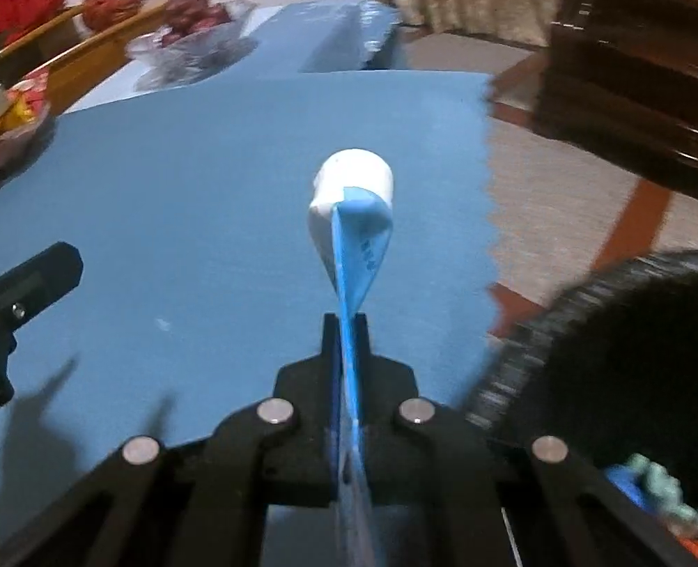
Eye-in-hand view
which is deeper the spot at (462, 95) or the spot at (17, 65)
The spot at (17, 65)
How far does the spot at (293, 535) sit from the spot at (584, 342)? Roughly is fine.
19 cm
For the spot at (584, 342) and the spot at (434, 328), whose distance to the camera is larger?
The spot at (434, 328)
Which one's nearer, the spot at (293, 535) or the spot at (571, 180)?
The spot at (293, 535)
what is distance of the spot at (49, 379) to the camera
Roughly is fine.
28 cm
